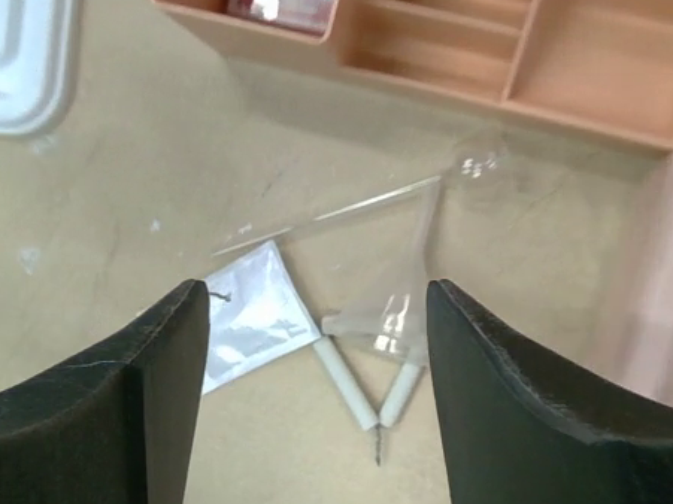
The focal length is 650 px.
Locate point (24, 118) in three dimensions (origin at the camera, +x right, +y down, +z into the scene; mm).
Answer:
(-183, -78, 372)

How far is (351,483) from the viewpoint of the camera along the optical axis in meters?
0.37

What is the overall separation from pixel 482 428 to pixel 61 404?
59 millimetres

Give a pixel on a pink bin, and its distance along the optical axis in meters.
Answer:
(672,231), 0.200 meters

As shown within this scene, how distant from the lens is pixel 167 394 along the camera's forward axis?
0.11 metres

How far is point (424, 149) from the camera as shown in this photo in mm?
351

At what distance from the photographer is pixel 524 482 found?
7.8 centimetres

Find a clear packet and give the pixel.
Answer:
(254,328)

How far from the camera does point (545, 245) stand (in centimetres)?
34.4

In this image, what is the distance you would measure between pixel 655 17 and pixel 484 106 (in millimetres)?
88

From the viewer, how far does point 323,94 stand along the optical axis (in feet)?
1.17

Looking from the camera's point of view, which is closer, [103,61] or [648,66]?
[648,66]

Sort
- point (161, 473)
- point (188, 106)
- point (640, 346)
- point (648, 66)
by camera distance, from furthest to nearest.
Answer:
point (188, 106) → point (648, 66) → point (640, 346) → point (161, 473)

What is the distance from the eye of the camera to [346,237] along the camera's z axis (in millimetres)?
359

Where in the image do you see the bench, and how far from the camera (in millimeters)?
(127,157), 376 millimeters

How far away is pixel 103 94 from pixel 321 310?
18.1 centimetres

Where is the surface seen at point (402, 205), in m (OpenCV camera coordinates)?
(0.036, -0.026, 0.354)

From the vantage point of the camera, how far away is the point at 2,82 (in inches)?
14.71

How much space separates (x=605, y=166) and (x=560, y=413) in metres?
0.29

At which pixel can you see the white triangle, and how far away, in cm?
(346, 388), 35.3 cm

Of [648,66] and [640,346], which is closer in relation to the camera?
[640,346]
